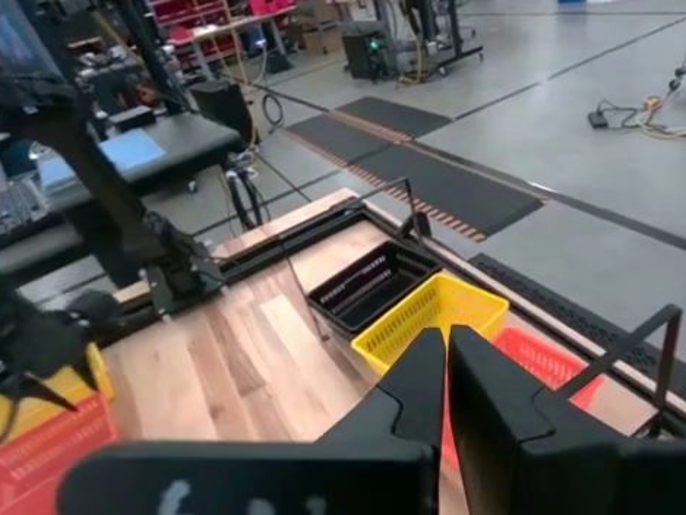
As viewed from the wrist camera, by how much is the red basket at pixel column 550, row 365 above or below the gripper's line? Give it in metres. Tell me briefly.
=> Around 0.198 m down, I think.
In order to align with the red basket at pixel column 550, row 365, should the arm translate left or right? Tell me briefly.
=> Right.
How far away along the pointing direction is the red basket at pixel column 550, row 365 from the gripper fingertips? Give it in metres. Tell me briefly.
=> 0.306 m in the pointing direction.
